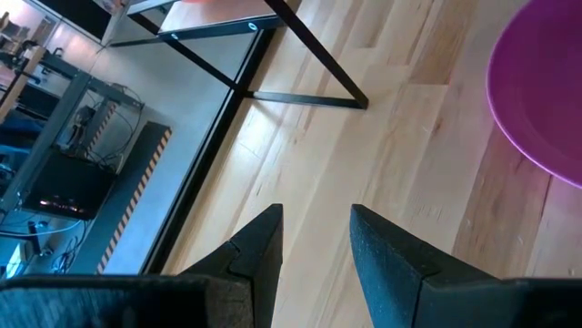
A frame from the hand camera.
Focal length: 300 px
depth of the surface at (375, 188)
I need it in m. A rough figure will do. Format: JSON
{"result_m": 0.3}
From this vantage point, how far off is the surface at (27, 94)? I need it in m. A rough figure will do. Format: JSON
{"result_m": 2.7}
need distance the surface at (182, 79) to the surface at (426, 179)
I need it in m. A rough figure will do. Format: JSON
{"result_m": 2.7}
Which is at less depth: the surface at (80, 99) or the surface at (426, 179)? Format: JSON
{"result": "surface at (426, 179)"}
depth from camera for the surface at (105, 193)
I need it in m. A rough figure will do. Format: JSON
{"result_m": 2.6}
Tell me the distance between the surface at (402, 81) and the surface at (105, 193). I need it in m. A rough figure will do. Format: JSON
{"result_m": 2.9}
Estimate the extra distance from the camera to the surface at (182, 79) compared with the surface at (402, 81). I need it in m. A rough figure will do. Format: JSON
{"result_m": 2.3}
